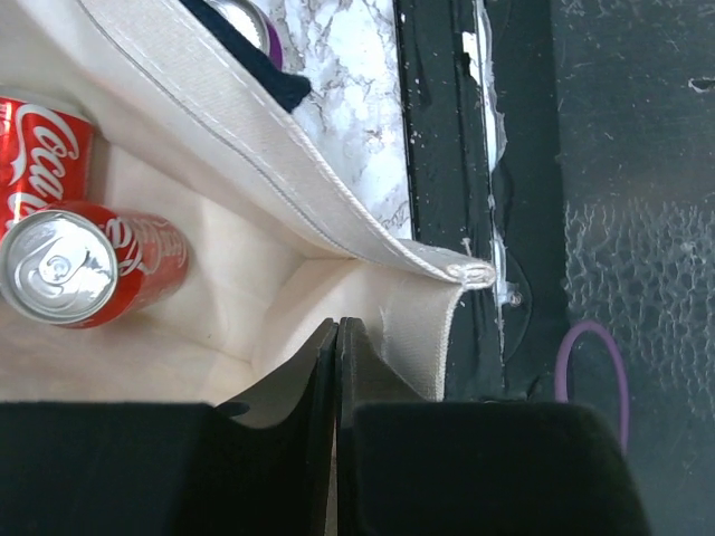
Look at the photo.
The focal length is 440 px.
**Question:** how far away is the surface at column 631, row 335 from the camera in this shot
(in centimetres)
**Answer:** Roughly 37.6 centimetres

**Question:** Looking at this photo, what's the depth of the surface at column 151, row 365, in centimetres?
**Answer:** Roughly 28.8 centimetres

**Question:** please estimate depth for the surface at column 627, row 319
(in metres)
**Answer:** Roughly 0.375 metres

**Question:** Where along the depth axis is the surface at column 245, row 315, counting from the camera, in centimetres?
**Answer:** Roughly 32.9 centimetres

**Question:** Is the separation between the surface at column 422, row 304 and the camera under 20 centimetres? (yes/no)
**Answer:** Yes

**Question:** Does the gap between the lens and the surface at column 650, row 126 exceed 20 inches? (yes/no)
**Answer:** No

